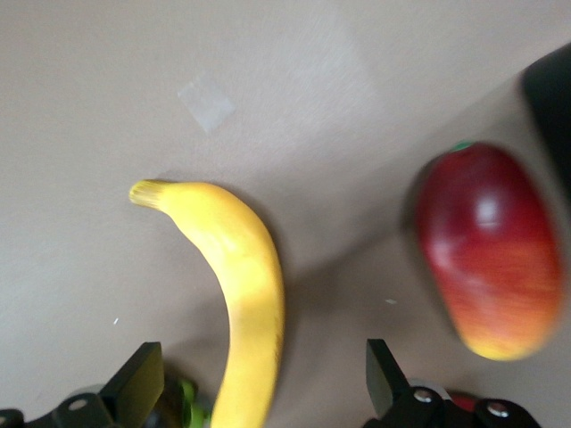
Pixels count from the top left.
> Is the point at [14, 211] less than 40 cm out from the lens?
Yep.
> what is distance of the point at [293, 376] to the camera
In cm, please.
24.1 cm.
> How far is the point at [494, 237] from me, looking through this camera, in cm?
15.8 cm.
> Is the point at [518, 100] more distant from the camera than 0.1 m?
Yep.
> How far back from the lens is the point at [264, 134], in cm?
21.0 cm.
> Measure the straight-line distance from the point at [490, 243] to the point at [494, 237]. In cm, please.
0.3 cm.
